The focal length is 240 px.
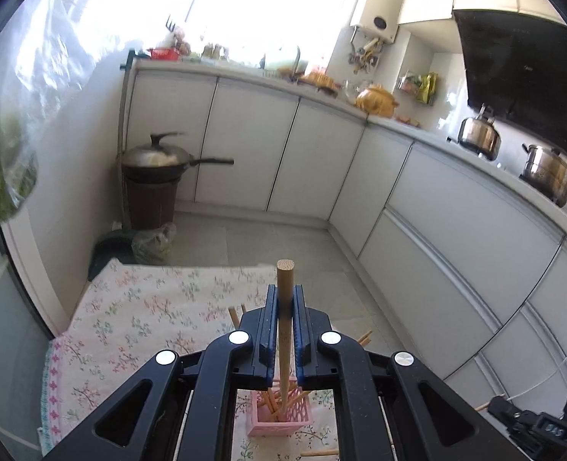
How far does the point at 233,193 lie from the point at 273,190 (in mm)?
217

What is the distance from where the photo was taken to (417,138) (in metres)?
0.805

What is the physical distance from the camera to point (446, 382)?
1.769ft

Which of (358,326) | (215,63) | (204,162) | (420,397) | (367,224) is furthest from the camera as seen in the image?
(215,63)

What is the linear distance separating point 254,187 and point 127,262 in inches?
29.21

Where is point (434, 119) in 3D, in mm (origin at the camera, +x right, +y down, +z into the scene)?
(1035, -765, 1236)

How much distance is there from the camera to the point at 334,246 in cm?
138.9

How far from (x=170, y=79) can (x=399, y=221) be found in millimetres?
1189

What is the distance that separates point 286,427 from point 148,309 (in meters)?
0.338

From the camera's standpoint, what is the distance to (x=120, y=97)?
0.679m

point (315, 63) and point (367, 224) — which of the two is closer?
point (367, 224)

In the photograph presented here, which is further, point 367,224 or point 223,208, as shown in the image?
point 223,208

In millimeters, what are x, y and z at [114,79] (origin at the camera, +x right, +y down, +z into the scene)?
(-632, -569, 566)

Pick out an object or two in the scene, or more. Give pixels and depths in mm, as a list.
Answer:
- pink holder (281,414): 257 mm
- floral tablecloth (134,321): 364 mm

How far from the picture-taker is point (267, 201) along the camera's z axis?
130.3 centimetres

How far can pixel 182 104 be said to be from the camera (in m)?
0.887

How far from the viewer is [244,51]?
1.256m

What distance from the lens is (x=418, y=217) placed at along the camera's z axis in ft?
2.671
